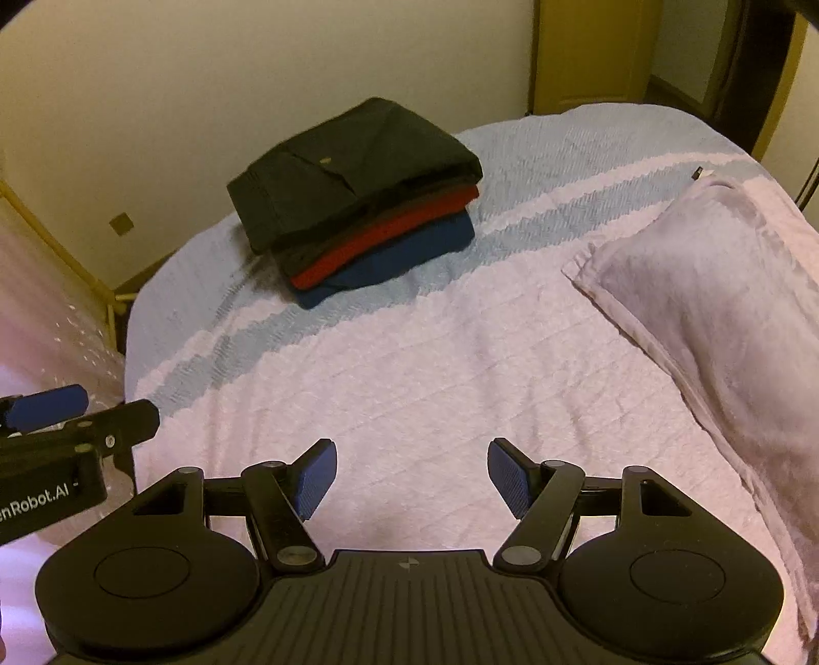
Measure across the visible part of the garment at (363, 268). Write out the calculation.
Real size ≈ 27.1 cm
Endpoints: (294, 296), (472, 226)
Size in the image = √((472 - 294)² + (296 - 226)²) = 191 px
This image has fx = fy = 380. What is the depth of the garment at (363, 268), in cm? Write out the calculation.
Distance from the camera = focal length · real size / size in the image = 380 · 27.1 / 191 = 53.9 cm
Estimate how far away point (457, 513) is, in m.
0.386
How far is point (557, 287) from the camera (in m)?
0.485
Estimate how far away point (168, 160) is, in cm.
115.0
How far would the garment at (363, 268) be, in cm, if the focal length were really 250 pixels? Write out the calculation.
Distance from the camera = focal length · real size / size in the image = 250 · 27.1 / 191 = 35.5 cm
